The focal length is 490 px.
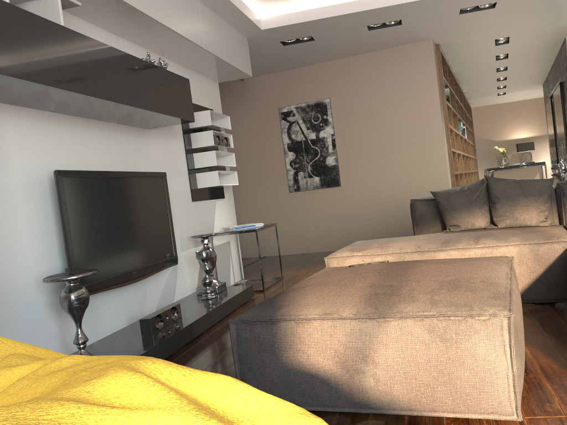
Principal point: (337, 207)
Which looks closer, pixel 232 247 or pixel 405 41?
pixel 232 247

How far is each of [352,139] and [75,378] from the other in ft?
20.0

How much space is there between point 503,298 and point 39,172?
7.89ft

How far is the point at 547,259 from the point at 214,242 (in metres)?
2.99

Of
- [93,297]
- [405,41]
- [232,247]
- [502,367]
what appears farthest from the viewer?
[405,41]

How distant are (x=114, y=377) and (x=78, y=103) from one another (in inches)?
106

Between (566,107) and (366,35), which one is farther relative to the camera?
(566,107)

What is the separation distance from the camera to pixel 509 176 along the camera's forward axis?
1267cm

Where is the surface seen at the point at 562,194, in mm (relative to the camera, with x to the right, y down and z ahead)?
(1610, -94, 3474)

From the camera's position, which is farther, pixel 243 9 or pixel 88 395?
pixel 243 9

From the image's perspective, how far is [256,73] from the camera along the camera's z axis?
6536mm

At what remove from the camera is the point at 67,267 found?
2568 millimetres

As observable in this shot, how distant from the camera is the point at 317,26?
499 cm

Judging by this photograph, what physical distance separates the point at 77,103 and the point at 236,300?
183 cm

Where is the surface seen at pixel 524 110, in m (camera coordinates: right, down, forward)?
(4.81, -2.50, 12.51)

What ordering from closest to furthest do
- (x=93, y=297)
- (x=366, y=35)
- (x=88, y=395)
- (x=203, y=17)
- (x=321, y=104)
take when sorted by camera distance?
(x=88, y=395)
(x=93, y=297)
(x=203, y=17)
(x=366, y=35)
(x=321, y=104)

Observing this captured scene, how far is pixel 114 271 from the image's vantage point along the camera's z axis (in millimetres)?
2915

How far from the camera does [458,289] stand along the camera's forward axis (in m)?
1.79

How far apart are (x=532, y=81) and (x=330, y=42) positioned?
5.94 meters

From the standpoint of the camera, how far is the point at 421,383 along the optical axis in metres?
1.62

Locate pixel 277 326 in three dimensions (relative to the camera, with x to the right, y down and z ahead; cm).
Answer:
(-22, 44, 182)

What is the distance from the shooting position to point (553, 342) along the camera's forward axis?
7.42 ft

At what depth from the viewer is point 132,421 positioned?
0.27 m
